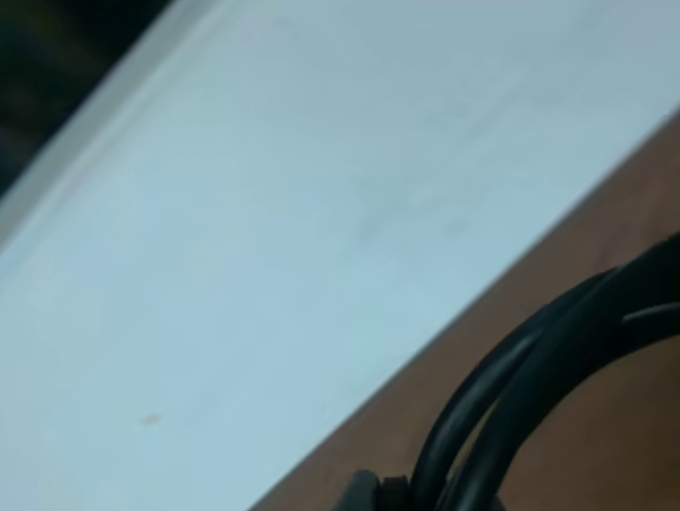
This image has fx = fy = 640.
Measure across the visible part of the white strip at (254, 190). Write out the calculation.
Actual span: about 37.5 cm
Edges: (130, 57), (409, 356)
Apparent span = sqrt((409 - 130)^2 + (356 - 57)^2) = 409 px
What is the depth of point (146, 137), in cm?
48.5
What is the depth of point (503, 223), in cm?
62.7
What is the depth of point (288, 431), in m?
0.68
